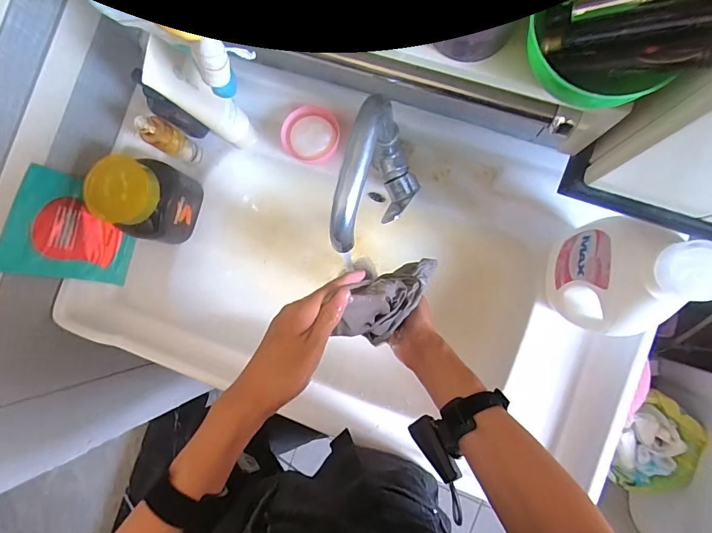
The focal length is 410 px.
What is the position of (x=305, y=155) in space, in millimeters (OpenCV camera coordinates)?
(-74, -165, 611)

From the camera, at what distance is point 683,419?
3.205 feet

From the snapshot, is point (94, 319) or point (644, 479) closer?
point (94, 319)

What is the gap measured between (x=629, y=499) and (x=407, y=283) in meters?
1.196

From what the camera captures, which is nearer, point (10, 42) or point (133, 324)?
point (10, 42)

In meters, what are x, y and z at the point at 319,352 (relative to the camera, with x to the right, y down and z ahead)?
(-0.031, 0.075, 0.358)

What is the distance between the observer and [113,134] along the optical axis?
62.9 centimetres

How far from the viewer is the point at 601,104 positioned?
0.219 m

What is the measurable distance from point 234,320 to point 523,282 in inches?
19.16

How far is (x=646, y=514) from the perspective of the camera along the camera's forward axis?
111.1 centimetres

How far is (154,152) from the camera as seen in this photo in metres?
0.670

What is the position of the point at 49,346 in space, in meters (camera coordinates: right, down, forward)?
(-0.483, 0.126, 0.646)

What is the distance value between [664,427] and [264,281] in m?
1.016

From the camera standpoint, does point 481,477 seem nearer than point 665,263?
No

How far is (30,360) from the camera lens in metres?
0.626

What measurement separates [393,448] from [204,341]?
36.5 cm

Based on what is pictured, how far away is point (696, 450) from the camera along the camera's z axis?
0.968 meters

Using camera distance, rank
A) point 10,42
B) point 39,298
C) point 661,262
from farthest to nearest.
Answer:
point 39,298 > point 10,42 > point 661,262

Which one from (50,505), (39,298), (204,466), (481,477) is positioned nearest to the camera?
(204,466)

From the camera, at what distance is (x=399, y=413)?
23.49 inches

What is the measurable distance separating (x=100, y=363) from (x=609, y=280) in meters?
0.826

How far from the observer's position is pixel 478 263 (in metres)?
0.632

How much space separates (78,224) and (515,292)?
0.649 meters
